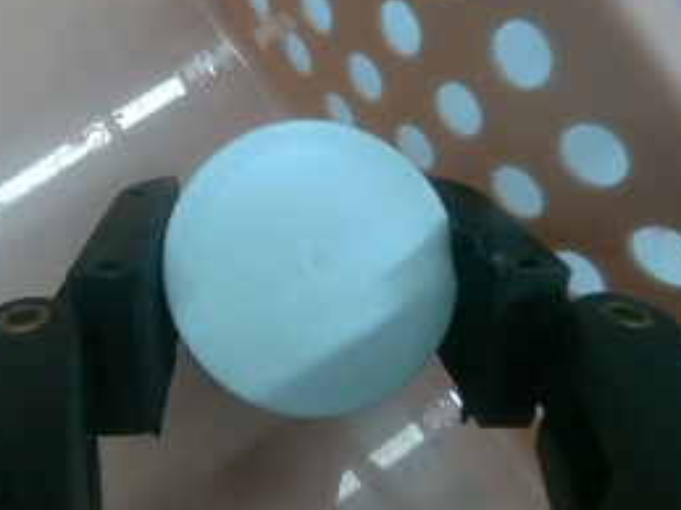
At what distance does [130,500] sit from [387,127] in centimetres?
9.2

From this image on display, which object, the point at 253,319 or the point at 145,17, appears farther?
the point at 145,17

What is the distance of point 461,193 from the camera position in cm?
9.2

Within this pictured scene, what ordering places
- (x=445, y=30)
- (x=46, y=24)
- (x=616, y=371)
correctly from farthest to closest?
(x=46, y=24)
(x=445, y=30)
(x=616, y=371)

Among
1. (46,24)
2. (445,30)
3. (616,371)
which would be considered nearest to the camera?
(616,371)

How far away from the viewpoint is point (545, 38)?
0.069 m

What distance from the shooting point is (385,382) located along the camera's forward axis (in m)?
0.074

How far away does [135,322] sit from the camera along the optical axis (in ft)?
0.217

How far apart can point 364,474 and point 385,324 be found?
2.72 inches

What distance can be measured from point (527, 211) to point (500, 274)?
0.85 inches

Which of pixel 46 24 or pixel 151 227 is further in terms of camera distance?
pixel 46 24

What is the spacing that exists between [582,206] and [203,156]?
8.1 centimetres

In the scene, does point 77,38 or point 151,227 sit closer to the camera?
point 151,227

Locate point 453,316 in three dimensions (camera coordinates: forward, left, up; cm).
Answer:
(7.9, -1.5, -0.8)

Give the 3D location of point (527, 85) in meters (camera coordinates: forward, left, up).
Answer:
(0.076, -0.023, 0.021)

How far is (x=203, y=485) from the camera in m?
0.120

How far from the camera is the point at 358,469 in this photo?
0.421ft

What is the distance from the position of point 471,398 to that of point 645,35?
0.045m

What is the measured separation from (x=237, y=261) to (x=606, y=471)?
0.046 meters

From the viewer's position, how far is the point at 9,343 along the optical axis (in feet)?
0.196

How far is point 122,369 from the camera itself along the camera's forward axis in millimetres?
67

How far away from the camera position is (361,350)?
0.072m

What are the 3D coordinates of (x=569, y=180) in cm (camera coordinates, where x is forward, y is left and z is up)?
(7.9, -3.0, 1.0)
